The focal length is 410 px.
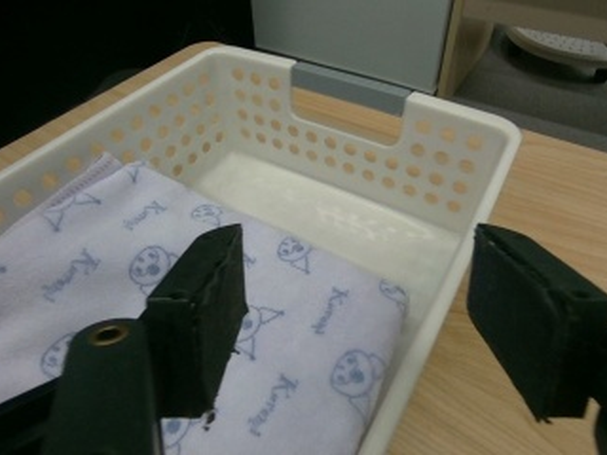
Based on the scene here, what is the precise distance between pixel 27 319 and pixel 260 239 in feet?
0.386

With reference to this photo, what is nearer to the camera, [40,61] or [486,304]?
[486,304]

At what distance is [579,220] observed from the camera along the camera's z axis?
0.268 meters

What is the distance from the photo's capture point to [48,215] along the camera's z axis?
0.742 feet

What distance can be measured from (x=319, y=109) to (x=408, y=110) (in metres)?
0.146

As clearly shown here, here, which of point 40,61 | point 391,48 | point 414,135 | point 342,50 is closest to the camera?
point 414,135

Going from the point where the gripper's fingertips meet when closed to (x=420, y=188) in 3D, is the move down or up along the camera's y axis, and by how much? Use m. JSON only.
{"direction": "up", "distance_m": 0.031}

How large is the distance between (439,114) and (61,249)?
21.2cm

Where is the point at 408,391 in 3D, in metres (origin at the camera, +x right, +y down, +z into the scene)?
(0.031, 0.049, 0.121)

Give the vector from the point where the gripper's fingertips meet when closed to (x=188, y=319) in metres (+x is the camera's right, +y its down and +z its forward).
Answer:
(-0.033, 0.009, -0.044)

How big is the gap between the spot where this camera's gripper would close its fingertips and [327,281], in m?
0.105

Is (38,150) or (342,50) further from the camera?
(342,50)

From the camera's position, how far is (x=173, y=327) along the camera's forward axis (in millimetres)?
68

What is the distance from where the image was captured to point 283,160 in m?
0.310

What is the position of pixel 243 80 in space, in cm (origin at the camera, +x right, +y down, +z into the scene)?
(-4.1, -10.1, 28.6)

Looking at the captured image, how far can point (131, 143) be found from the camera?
254 millimetres

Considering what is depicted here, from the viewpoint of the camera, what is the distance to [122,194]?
24.0 centimetres

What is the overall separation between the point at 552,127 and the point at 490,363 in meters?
1.348

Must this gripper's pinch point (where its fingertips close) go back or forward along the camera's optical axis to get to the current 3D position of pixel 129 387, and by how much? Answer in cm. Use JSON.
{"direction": "back", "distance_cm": 5.5}

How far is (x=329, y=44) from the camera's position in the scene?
1.398m

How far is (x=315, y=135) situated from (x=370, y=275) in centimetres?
11.2

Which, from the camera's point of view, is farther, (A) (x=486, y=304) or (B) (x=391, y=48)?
(B) (x=391, y=48)

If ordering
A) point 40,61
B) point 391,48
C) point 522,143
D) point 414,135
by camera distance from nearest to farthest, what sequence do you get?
point 414,135
point 522,143
point 40,61
point 391,48

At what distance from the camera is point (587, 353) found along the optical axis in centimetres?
6.4

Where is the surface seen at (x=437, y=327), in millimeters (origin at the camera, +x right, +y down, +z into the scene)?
(44, 33, 134)

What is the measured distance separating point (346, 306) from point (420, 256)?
73 mm

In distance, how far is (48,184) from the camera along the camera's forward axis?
221 mm
